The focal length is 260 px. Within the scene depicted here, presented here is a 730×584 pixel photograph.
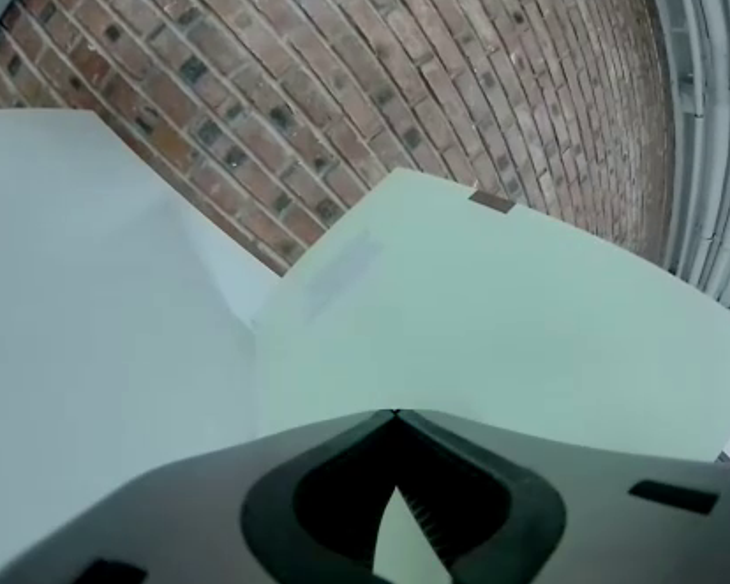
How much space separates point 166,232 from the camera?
0.332 metres

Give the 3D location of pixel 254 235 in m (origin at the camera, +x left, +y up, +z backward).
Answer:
(0.225, 0.112, -0.521)

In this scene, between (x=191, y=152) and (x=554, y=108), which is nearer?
(x=191, y=152)

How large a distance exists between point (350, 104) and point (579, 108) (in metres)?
0.706

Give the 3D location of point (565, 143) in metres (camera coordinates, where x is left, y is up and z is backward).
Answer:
(-0.592, 0.447, -0.593)

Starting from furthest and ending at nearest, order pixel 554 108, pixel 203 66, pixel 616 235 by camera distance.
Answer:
pixel 616 235 > pixel 554 108 > pixel 203 66

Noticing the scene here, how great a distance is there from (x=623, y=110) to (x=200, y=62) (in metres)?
1.274

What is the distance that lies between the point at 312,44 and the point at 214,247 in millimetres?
397

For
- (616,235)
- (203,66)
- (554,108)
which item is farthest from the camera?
(616,235)

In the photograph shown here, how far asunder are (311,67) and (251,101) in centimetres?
12.2

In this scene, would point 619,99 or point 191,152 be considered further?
point 619,99

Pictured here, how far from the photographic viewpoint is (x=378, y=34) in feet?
1.230

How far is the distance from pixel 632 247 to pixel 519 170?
44.09 inches

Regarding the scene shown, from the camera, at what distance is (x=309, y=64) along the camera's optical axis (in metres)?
0.383

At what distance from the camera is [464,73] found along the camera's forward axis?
1.458ft

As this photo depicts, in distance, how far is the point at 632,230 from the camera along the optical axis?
3.064ft

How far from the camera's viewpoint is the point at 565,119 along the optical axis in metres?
0.550

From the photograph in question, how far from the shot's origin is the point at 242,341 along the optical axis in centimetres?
31.7

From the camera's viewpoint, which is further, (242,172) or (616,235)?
(616,235)

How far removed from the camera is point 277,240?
540 millimetres

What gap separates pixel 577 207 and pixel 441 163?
61.0cm

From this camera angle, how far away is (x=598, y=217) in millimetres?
800

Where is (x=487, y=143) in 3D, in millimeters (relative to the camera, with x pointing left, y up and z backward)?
(-291, 361, -544)
